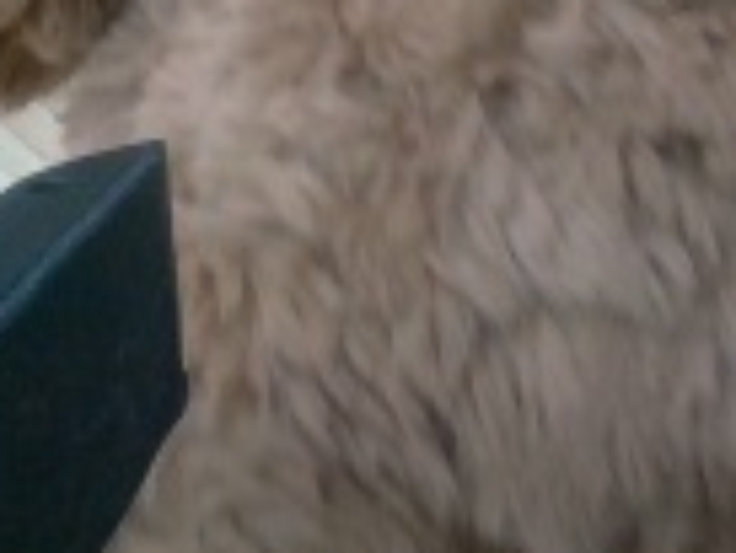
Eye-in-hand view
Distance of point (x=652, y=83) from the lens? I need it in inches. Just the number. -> 5.8
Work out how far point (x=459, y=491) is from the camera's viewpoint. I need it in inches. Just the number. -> 5.6
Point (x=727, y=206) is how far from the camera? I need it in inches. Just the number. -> 5.8
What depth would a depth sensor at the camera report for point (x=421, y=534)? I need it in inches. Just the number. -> 5.5
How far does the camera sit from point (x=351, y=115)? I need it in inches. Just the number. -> 5.8
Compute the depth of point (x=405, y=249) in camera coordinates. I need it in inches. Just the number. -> 5.6
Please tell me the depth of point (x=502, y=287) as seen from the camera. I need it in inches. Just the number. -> 5.7
